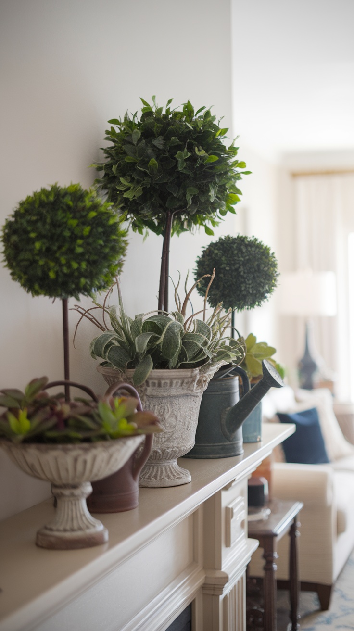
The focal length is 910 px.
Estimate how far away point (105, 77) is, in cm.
167.2
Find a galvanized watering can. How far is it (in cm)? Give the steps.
Pixel: (228, 412)
Edges: (198, 457), (264, 360)
Size in the image = sqrt((264 - 198)^2 + (457 - 360)^2) = 117 px
Physical size: about 21.2 cm
Depth = focal length * physical size / size in the image = 910 * 21.2 / 117 = 164.9 cm
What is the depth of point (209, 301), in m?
1.841
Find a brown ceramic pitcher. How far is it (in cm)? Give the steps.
Pixel: (123, 478)
Edges: (113, 511), (135, 390)
Size in the image = sqrt((135 - 113)^2 + (511 - 390)^2) = 123 px
Physical size: about 18.1 cm
Depth = focal length * physical size / size in the image = 910 * 18.1 / 123 = 133.9 cm
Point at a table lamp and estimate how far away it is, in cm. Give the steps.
Pixel: (307, 306)
Edges: (307, 389), (309, 269)
Size in the image = sqrt((309 - 307)^2 + (389 - 269)^2) = 120 px
Physical size: about 65.2 cm
Depth = focal length * physical size / size in the image = 910 * 65.2 / 120 = 494.4 cm
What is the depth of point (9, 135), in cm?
137.8
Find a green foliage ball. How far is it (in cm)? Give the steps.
Pixel: (171, 168)
Edges: (103, 148), (240, 191)
Size in the image = sqrt((240 - 103)^2 + (191 - 148)^2) = 144 px
Physical size: about 24.5 cm
Depth = focal length * physical size / size in the image = 910 * 24.5 / 144 = 154.8 cm
